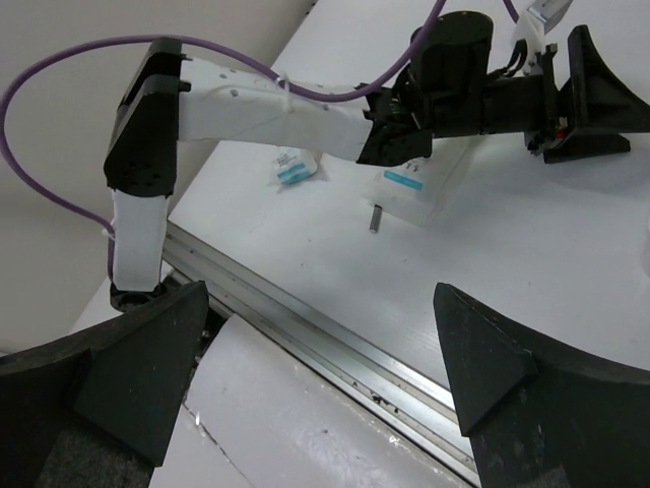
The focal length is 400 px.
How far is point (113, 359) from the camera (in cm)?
8.8
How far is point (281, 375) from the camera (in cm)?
50.9
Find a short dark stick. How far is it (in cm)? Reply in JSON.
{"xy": [375, 219], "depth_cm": 55.1}
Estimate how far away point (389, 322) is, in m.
0.476
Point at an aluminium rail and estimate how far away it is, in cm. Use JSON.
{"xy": [335, 330], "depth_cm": 51.1}
